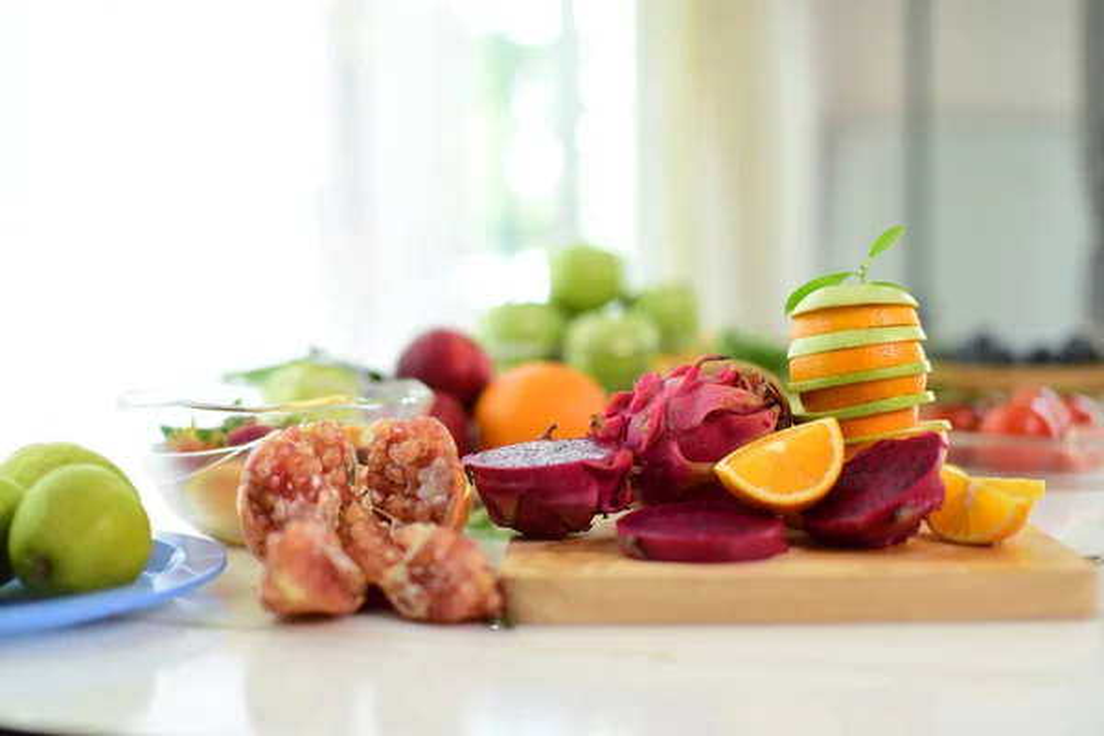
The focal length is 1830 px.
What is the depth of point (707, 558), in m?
0.913
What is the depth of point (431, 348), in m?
1.323
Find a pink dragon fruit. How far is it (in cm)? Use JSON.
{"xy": [690, 424], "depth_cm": 95.9}
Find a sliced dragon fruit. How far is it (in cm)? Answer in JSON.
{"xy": [700, 534], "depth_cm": 91.5}
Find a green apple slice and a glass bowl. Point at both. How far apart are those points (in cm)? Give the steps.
Green apple slice: pixel (862, 378), depth ≈ 97.5 cm
Glass bowl: pixel (229, 437), depth ≈ 104.7 cm
Offset across the image ≈ 35.1 cm
Depth offset = 104.7 - 97.5 = 7.2 cm
Distance = √(offset across the image² + depth offset²) = √(35.1² + 7.2²) = 35.8 cm
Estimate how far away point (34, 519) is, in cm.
88.4
